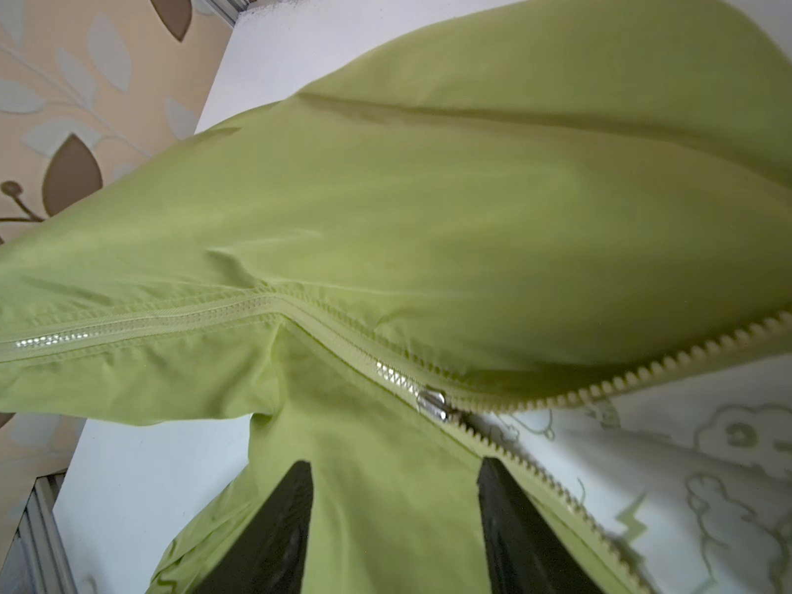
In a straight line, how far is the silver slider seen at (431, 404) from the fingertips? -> 6.6 centimeters
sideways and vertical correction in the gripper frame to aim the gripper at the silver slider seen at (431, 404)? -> right by 1.9 centimeters, then down by 2.9 centimeters
